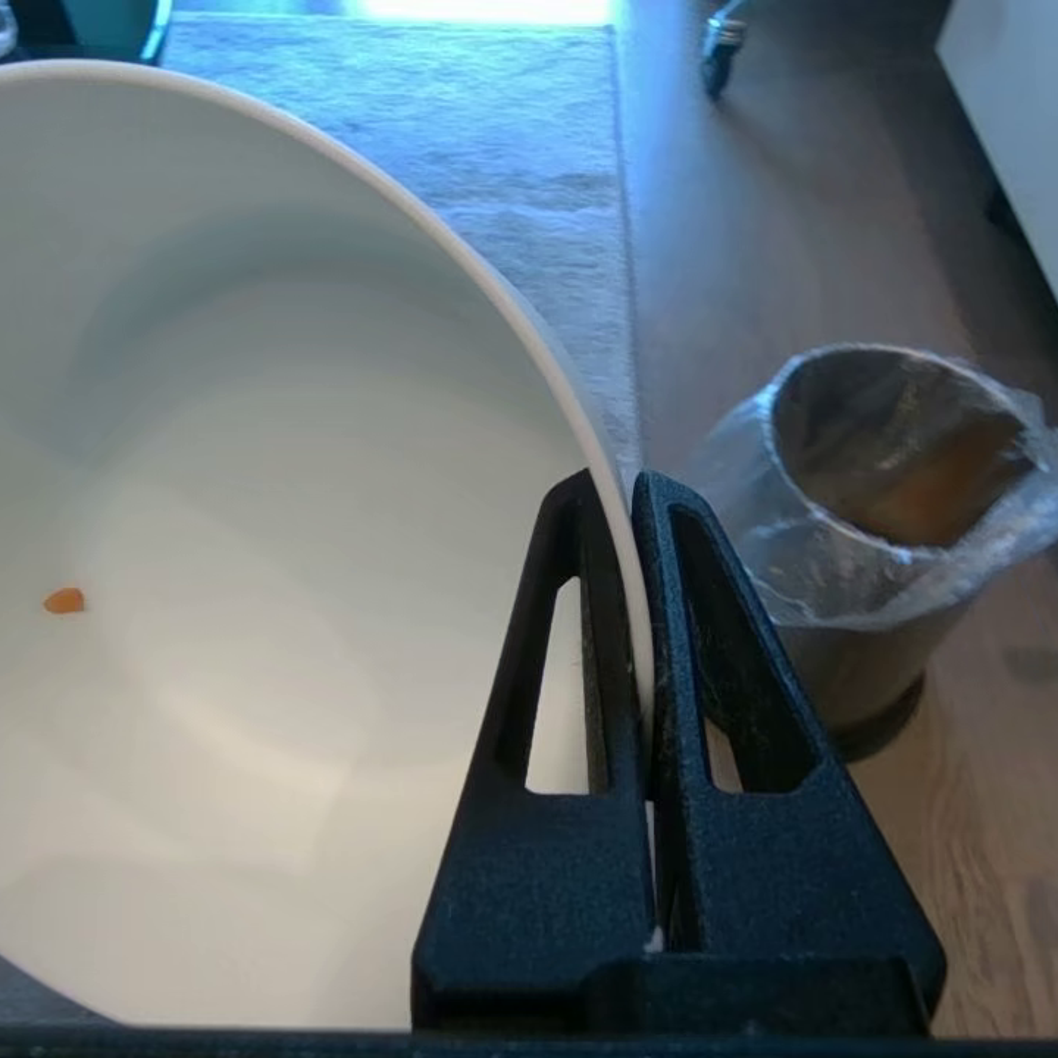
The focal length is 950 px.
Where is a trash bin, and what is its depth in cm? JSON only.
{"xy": [888, 475], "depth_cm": 78.1}
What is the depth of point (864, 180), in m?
1.39
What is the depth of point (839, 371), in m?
0.75
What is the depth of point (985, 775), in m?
0.84
